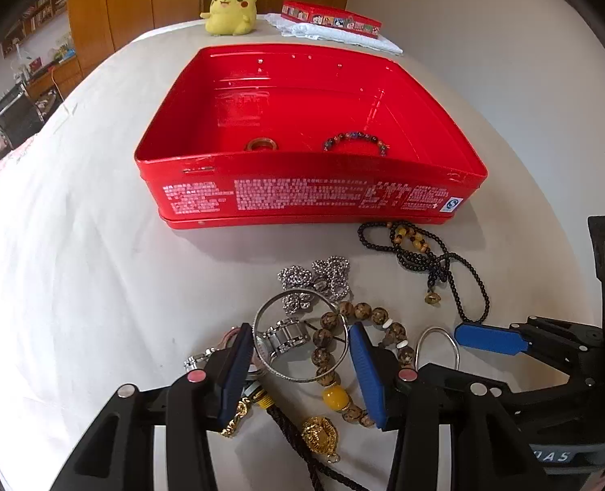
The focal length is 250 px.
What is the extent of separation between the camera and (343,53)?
0.246 meters

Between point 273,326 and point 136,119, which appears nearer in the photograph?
point 273,326

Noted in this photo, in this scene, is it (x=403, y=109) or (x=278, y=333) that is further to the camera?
(x=403, y=109)

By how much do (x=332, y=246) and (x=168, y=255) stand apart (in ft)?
0.379

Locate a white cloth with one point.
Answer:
(342, 37)

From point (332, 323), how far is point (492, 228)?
0.713 feet

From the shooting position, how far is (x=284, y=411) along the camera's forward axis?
0.383ft

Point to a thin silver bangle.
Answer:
(260, 312)

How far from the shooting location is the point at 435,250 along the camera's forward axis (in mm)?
185

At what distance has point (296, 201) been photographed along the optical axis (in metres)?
0.156

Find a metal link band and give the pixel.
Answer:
(285, 338)

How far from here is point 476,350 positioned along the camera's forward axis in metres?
0.147

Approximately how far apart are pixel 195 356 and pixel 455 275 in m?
0.201

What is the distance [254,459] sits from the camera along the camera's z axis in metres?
0.099

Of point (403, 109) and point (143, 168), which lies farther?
point (403, 109)

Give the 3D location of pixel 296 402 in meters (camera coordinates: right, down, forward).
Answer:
(-0.003, 0.089, 0.121)

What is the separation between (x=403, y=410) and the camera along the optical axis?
59 mm

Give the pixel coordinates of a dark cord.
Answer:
[290,431]

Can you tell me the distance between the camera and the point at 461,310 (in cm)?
16.0

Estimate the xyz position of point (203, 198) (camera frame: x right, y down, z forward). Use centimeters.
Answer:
(-6.0, -3.0, 14.2)

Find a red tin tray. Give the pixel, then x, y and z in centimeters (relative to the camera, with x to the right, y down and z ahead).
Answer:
(310,190), at (0.5, -3.4, 15.0)

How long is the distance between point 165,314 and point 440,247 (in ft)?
0.704

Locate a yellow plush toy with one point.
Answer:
(229, 9)
